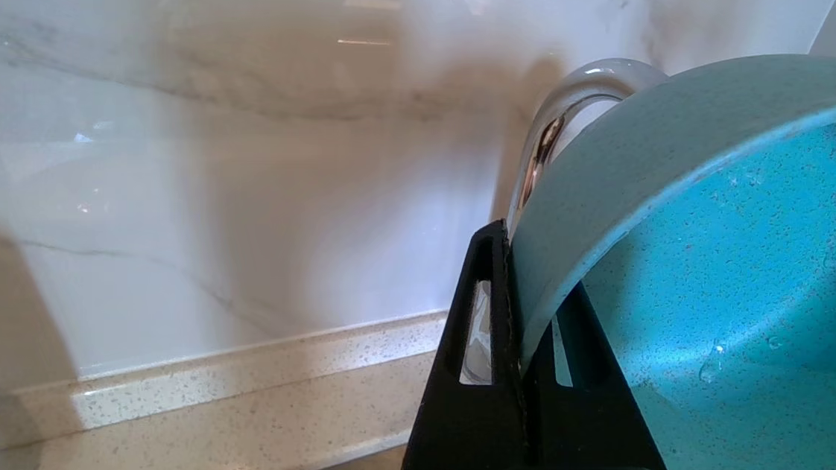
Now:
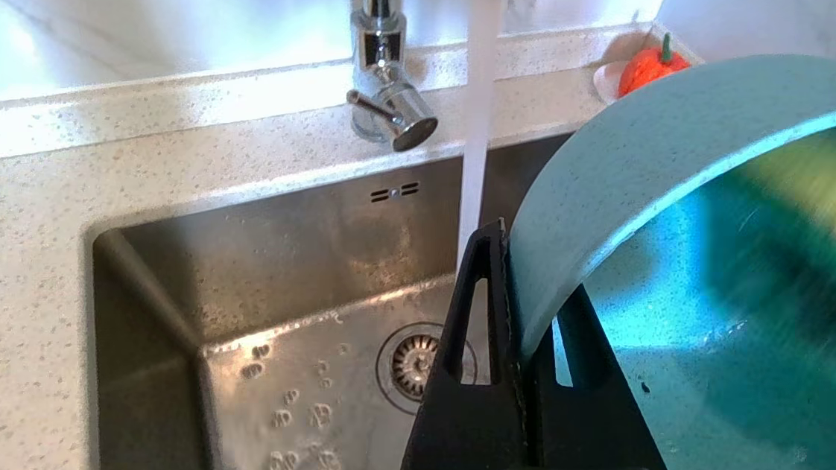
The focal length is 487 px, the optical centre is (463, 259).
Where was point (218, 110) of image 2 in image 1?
[345, 360]
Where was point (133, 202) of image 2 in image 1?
[272, 461]
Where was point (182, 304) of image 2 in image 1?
out of view
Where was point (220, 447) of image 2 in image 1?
out of view
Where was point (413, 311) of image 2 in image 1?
out of view
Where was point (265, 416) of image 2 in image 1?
out of view
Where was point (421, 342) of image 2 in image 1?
out of view
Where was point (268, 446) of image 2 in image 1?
out of view
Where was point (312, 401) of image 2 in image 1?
out of view
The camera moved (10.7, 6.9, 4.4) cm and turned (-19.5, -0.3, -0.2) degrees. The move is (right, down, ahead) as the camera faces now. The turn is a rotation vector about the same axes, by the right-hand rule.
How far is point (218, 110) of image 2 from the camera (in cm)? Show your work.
Same point in image 1: (345, 360)
Lens distortion: small
Without the rotation = (345, 360) rotated by (19.5, 0.3, 0.2) degrees = (349, 192)
Shift in x = 349 − 218 = 131 px
Pixels from centre = 349 − 463 = -114 px
Depth = (focal length × move right − pixels from centre × move ahead) / shift = (487 × 10.7 − (-114) × 4.4) / 131 = (5210.9 − (-501.6)) / 131 = 5712.5 / 131 = 43.6 cm
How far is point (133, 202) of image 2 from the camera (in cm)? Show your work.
Same point in image 1: (272, 461)
Lens distortion: small
Without the rotation = (272, 461) rotated by (19.5, 0.3, 0.2) degrees = (289, 284)
Shift in x = 289 − 133 = 156 px
Pixels from centre = 289 − 463 = -174 px
Depth = (focal length × move right − pixels from centre × move ahead) / shift = (487 × 10.7 − (-174) × 4.4) / 156 = (5210.9 − (-765.6)) / 156 = 5976.5 / 156 = 38.3 cm
